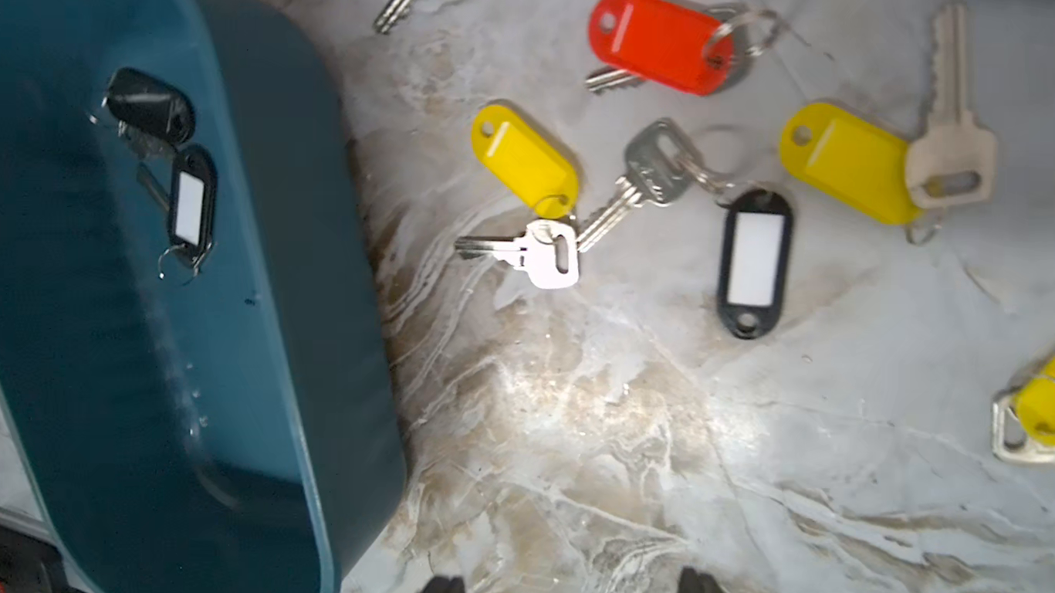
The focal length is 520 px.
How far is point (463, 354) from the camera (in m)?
0.225
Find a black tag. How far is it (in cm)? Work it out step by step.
Position in the image: (762, 220)
Endpoints: (745, 338), (763, 190)
Size in pixels = √((763 − 745)² + (338 − 190)²) = 149 px
Real size ≈ 4.8 cm
Distance = focal length × real size ÷ size in pixels = 520 × 4.8 ÷ 149 = 16.8 cm
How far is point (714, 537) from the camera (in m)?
0.209
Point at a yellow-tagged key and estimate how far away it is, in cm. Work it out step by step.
Position in the image: (509, 146)
Endpoints: (476, 117), (573, 205)
Size in pixels = √((573 − 476)² + (205 − 117)²) = 131 px
Real size ≈ 4.9 cm
Distance = focal length × real size ÷ size in pixels = 520 × 4.9 ÷ 131 = 19.5 cm
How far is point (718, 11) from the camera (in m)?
0.164
